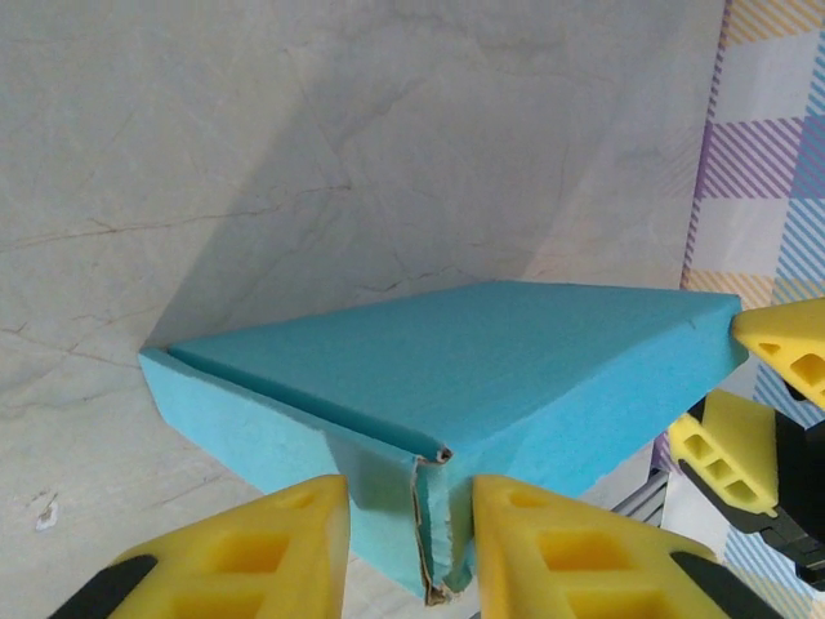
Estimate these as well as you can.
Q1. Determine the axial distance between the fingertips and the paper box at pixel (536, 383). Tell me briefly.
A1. About 0.031 m.

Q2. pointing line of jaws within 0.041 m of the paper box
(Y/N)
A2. Y

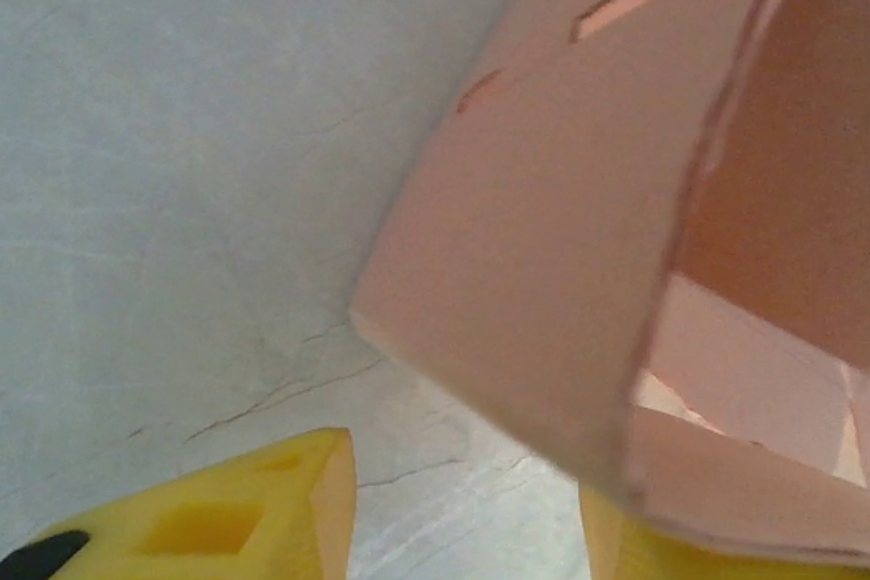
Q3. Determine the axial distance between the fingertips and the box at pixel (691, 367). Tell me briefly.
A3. About 0.053 m.

